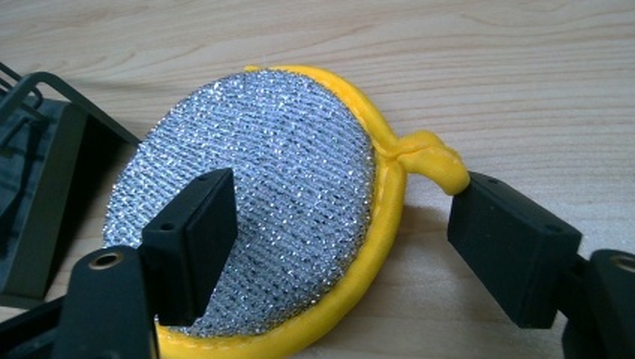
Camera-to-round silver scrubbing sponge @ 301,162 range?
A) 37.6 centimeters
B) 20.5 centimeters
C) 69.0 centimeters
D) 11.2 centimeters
D)
